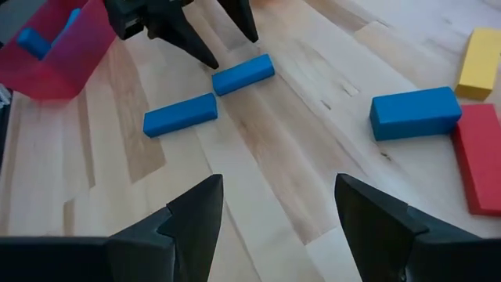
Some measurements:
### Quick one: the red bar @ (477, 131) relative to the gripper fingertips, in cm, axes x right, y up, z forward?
(16.6, 2.7, 8.9)

